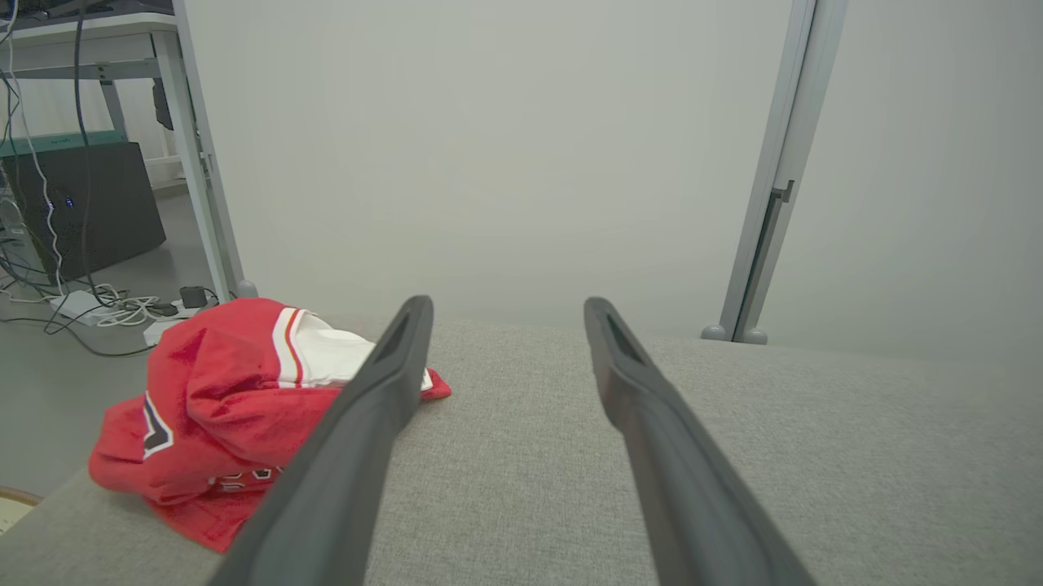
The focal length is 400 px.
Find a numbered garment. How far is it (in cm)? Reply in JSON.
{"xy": [251, 365], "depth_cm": 22.3}
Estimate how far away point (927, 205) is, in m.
0.58
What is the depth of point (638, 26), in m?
0.56
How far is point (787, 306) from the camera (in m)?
0.68
